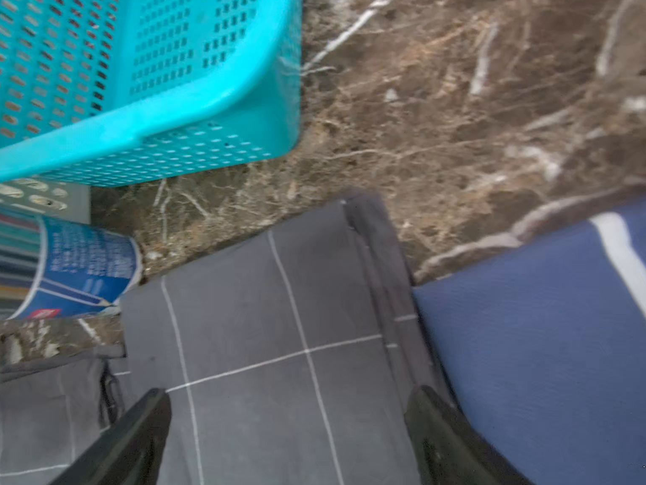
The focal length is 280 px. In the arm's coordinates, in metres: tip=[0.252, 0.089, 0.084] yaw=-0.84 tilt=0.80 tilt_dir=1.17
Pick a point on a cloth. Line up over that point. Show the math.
Cloth: pixel (560, 328)
Going straight down, the gripper lands at: (337, 372)
Error right in the picture: about 0.097 m
Error up in the picture: about 0.024 m
Picture right, in the arm's axes = (cos(yaw), sin(yaw)) = (cos(-0.84), sin(-0.84)) = (0.667, -0.745)
Picture up, in the arm's axes = (-sin(yaw), cos(yaw)) = (0.745, 0.667)
Move = error right * picture right + error up * picture up = 0.097 * (0.667, -0.745) + 0.024 * (0.745, 0.667) = (0.083, -0.056) m
Target = tip + move = (0.252, 0.089) + (0.083, -0.056) = (0.335, 0.033) m
Length of the move = sqrt(0.083^2 + (-0.056)^2) = 0.100 m
Already lined up (within 0.02 m)? 0.100 >= 0.02, so no
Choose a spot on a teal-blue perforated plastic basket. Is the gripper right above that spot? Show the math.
Teal-blue perforated plastic basket: pixel (101, 86)
Going straight down, the gripper lands at: (337, 372)
Error right in the picture: about -0.220 m
Error up in the picture: about 0.228 m
Picture right, in the arm's axes = (cos(yaw), sin(yaw)) = (cos(-0.84), sin(-0.84)) = (0.667, -0.745)
Picture up, in the arm's axes = (-sin(yaw), cos(yaw)) = (0.745, 0.667)
Move = error right * picture right + error up * picture up = -0.220 * (0.667, -0.745) + 0.228 * (0.745, 0.667) = (0.023, 0.316) m
Target = tip + move = (0.252, 0.089) + (0.023, 0.316) = (0.275, 0.405) m
Length of the move = sqrt(0.023^2 + 0.316^2) = 0.317 m
Lined up (within 0.02 m)? 0.317 >= 0.02, so no
